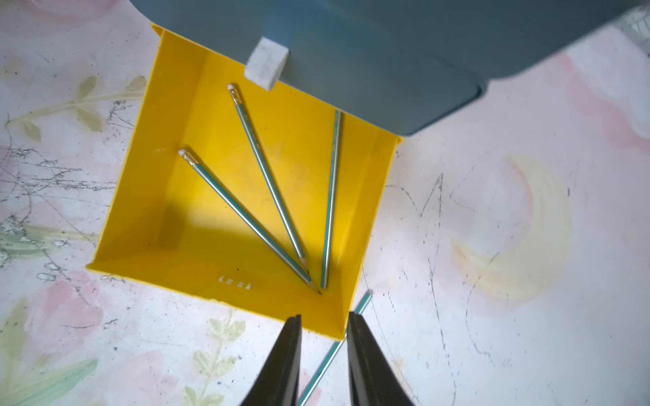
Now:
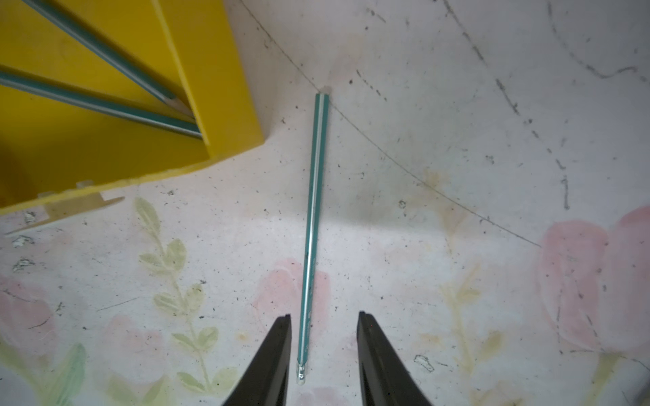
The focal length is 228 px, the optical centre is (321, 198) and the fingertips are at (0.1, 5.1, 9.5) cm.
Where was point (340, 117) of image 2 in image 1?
[371, 307]
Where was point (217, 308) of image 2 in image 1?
[235, 381]
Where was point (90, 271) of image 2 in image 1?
[163, 309]
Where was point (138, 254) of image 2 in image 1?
[210, 316]
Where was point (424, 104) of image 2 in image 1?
[409, 322]
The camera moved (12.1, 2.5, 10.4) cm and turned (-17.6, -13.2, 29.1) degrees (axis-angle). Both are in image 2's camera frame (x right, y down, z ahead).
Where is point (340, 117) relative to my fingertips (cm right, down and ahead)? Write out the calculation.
Same point in image 1: (371, 307)
Lens distortion: small
Without the rotation = (371, 307) rotated by (17.6, 13.2, -29.1) degrees = (454, 188)
Disparity in x = 454 - 340 = 114 px
Pixels from centre = 454 - 321 = 133 px
Depth = (focal length · move right - pixels from centre · move ahead) / disparity = (228 · 12.1 - 133 · 10.4) / 114 = (2758.8 - 1383.2) / 114 = 1375.6 / 114 = 12.1 cm
Right of the camera ≈ 1.0 cm
Down from the camera ≈ -4.0 cm
From the fingertips = (right, down, depth) - fingertips = (1.0, -4.0, 12.1) - (0.1, 5.1, 9.5) = (0.9, -9.1, 2.6) cm
Is that point where the fingertips would close? no
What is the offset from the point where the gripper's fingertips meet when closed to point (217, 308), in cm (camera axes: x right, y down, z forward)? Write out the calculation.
Same point in image 1: (235, 381)
Lens distortion: small
Without the rotation = (235, 381) rotated by (17.6, 13.2, -29.1) degrees = (363, 289)
Disparity in x = 363 - 217 = 146 px
Pixels from centre = 363 - 321 = 42 px
Depth = (focal length · move right - pixels from centre · move ahead) / disparity = (228 · 12.1 - 42 · 10.4) / 146 = (2758.8 - 436.8) / 146 = 2322 / 146 = 15.9 cm
Right of the camera ≈ -7.3 cm
Down from the camera ≈ 7.2 cm
From the fingertips = (right, down, depth) - fingertips = (-7.3, 7.2, 15.9) - (0.1, 5.1, 9.5) = (-7.4, 2.1, 6.4) cm
Is that point where the fingertips would close? no
